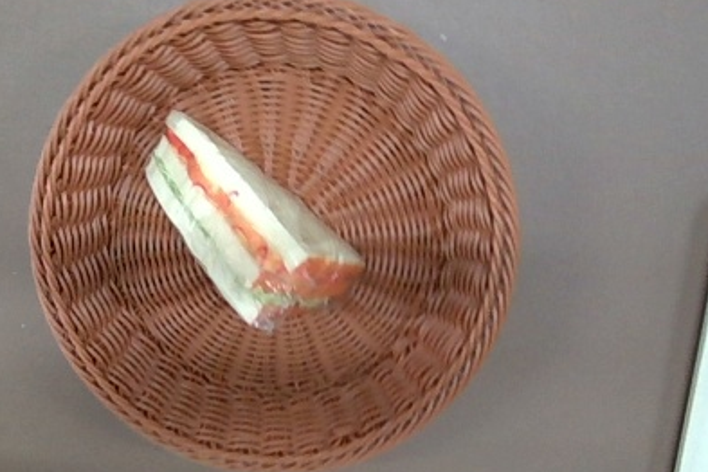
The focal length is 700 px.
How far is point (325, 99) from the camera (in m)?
0.432
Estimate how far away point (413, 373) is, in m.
0.454
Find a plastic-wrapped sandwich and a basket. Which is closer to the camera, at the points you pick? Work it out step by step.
Plastic-wrapped sandwich: pixel (271, 256), depth ≈ 34.8 cm
Basket: pixel (350, 112), depth ≈ 43.4 cm
Depths: 34.8 < 43.4
Closer to the camera: plastic-wrapped sandwich
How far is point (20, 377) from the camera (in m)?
0.507
